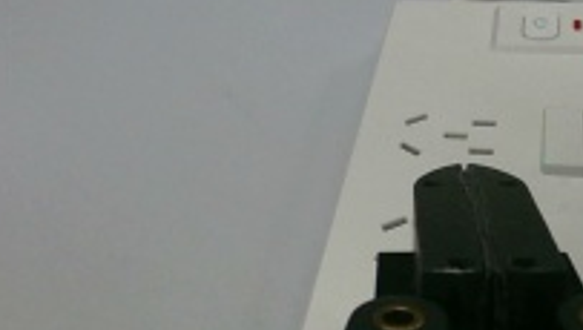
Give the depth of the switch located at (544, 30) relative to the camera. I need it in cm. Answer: 22.4 centimeters
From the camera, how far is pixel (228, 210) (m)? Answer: 0.241 meters
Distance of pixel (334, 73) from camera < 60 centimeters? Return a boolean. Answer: true
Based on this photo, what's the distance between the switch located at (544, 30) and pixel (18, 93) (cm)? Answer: 24.0 centimeters
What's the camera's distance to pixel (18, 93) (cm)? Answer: 32.0 centimeters
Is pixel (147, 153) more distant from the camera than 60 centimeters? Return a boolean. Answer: false
